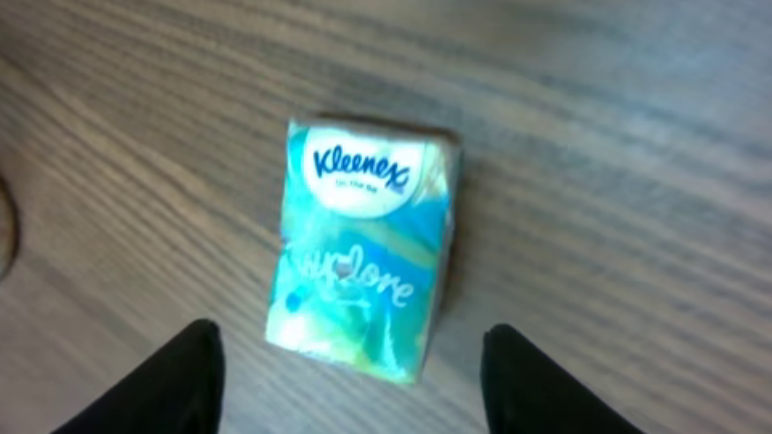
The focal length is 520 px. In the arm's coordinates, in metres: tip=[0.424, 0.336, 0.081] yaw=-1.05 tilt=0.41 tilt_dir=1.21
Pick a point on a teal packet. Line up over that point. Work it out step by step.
Teal packet: pixel (367, 225)
Going straight down, the gripper lands at: (408, 263)
Gap right in the image ≈ -0.012 m
Gap up in the image ≈ 0.010 m
Image right, in the arm's axes = (cos(yaw), sin(yaw)) = (cos(-1.05), sin(-1.05)) = (0.498, -0.867)
Image up, in the arm's axes = (-sin(yaw), cos(yaw)) = (0.867, 0.498)
Move = gap right · image right + gap up · image up = -0.012 · (0.498, -0.867) + 0.010 · (0.867, 0.498) = (0.003, 0.015) m
Target = tip + move = (0.424, 0.336) + (0.003, 0.015) = (0.427, 0.351) m
Length of the move = √(0.003² + 0.015²) = 0.015 m
Already lined up (within 0.02 m)? 0.015 < 0.02, so yes
